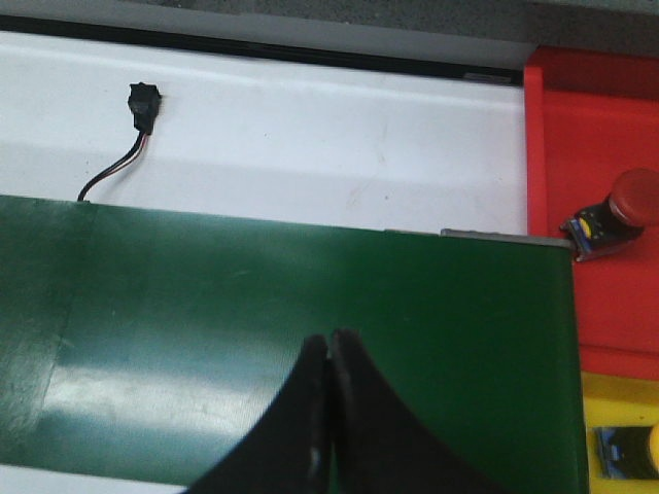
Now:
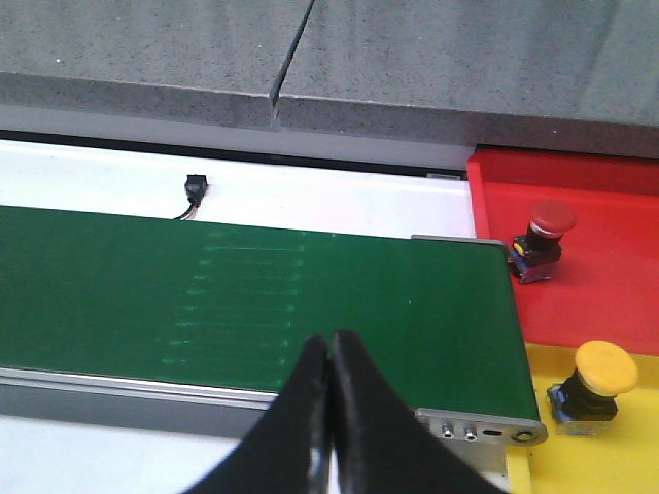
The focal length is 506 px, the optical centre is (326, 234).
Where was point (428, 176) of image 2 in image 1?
[466, 78]
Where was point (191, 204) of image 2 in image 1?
[139, 133]
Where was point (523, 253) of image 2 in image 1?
[591, 236]
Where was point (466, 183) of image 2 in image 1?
[519, 92]
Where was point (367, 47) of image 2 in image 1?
out of view
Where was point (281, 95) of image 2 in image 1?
out of view
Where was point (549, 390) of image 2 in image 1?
[599, 429]
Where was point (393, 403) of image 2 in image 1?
on the gripper
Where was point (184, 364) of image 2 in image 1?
[132, 456]
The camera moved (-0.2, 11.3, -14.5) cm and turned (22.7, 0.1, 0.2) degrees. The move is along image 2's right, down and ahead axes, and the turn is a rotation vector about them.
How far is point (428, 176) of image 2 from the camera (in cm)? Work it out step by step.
Match in image 1: (466, 78)
Lens distortion: small
Without the rotation = (466, 78) rotated by (-22.7, -0.1, -0.2) degrees = (459, 283)
Shift in y = 283 − 176 = 107 px
Pixels from centre = 283 − 234 = 49 px
Depth = (focal length × move down − pixels from centre × move ahead) / shift = (506 × 11.3 − 49 × (-14.5)) / 107 = (5717.8 − (-710.5)) / 107 = 6428.3 / 107 = 60.1 cm
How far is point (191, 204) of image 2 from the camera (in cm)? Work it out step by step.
Match in image 1: (139, 133)
Lens distortion: small
Without the rotation = (139, 133) rotated by (-22.7, -0.1, -0.2) degrees = (138, 337)
Shift in y = 337 − 204 = 133 px
Pixels from centre = 337 − 234 = 103 px
Depth = (focal length × move down − pixels from centre × move ahead) / shift = (506 × 11.3 − 103 × (-14.5)) / 133 = (5717.8 − (-1493.5)) / 133 = 7211.3 / 133 = 54.2 cm
